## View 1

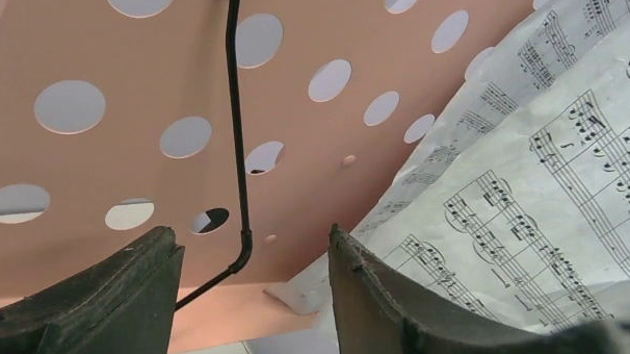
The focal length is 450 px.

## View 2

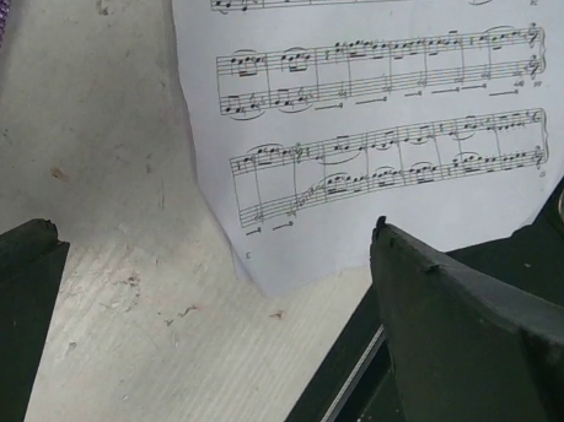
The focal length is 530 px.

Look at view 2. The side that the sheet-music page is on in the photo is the right.
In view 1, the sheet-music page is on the right.
